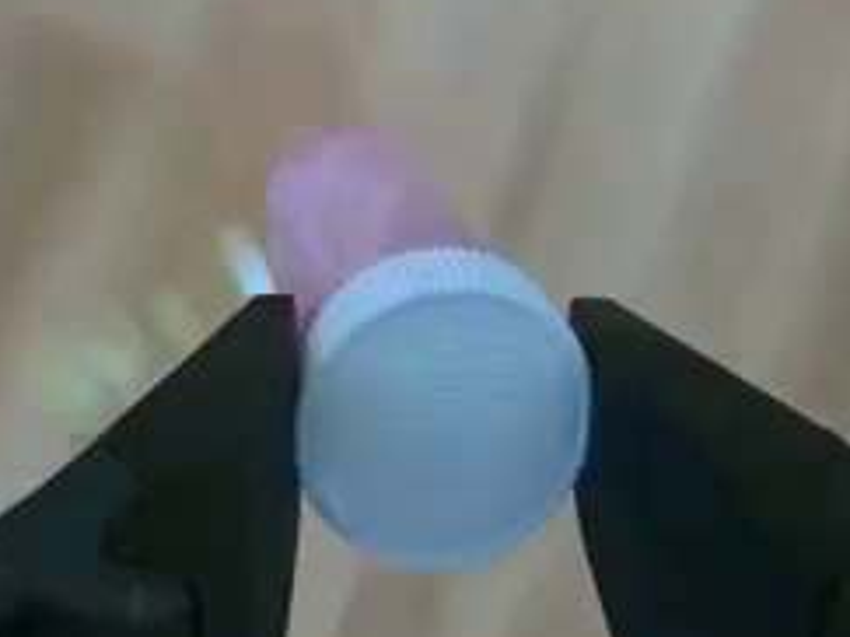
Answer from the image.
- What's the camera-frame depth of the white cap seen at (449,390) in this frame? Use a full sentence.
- The range from the camera to the white cap seen at (449,390) is 3.5 in.
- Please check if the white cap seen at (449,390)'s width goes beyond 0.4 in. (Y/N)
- Y
